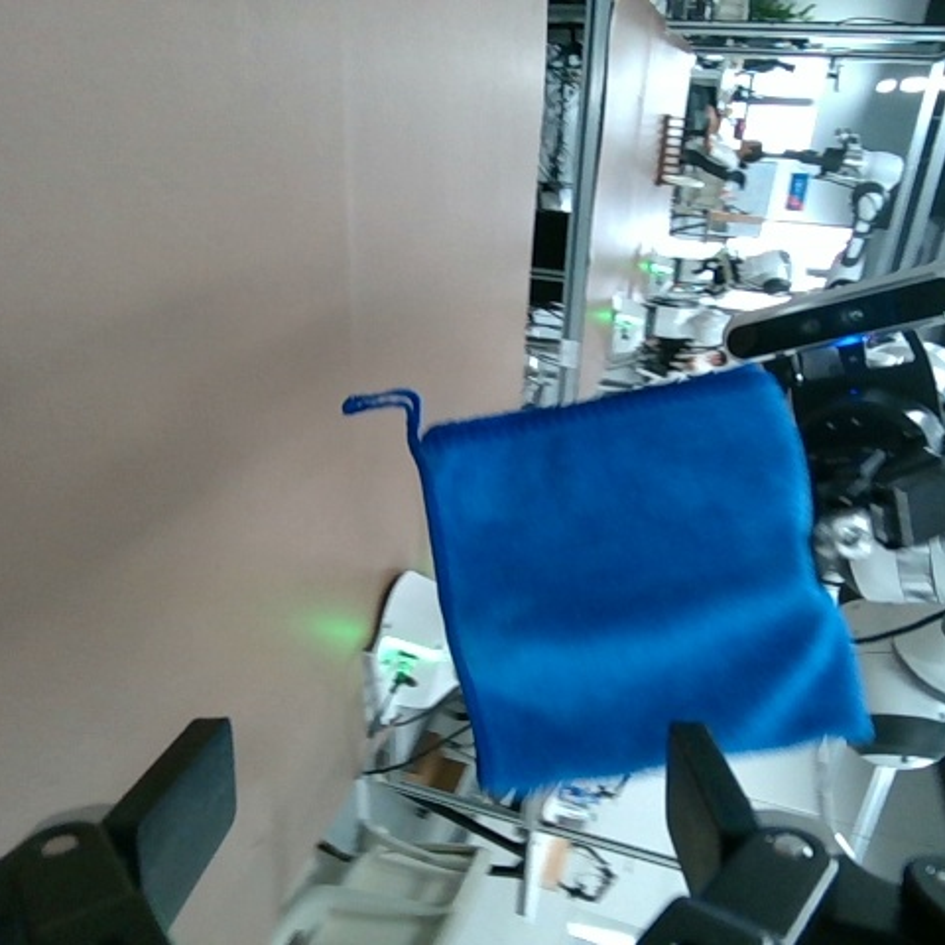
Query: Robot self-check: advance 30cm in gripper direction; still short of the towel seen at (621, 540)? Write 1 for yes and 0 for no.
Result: 0
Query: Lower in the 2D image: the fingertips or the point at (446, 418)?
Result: the fingertips
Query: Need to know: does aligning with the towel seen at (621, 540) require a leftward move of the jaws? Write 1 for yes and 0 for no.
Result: 0
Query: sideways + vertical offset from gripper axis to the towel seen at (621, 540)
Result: right by 5.4cm, then up by 3.2cm
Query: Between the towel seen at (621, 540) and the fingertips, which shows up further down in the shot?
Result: the fingertips
